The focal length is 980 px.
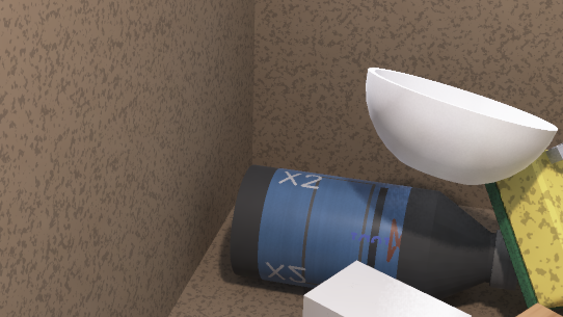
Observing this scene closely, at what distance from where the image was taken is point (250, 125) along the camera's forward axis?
0.62 m

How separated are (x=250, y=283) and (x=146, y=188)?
0.371ft

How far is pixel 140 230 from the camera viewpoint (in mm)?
447

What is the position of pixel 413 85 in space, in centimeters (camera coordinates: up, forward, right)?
(3.7, 49.3, 6.7)

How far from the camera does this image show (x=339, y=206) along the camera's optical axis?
0.50 meters

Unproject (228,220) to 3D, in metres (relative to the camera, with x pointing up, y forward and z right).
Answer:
(-0.038, 0.594, -0.033)

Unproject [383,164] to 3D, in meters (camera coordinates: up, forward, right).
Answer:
(-0.004, 0.620, 0.065)

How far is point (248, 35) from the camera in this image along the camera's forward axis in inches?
23.17

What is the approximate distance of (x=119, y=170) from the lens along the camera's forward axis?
1.349ft

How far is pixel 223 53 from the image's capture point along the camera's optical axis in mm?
541

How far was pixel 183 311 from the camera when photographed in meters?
0.51

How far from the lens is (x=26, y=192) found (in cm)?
32.9

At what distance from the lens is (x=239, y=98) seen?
58.7 centimetres
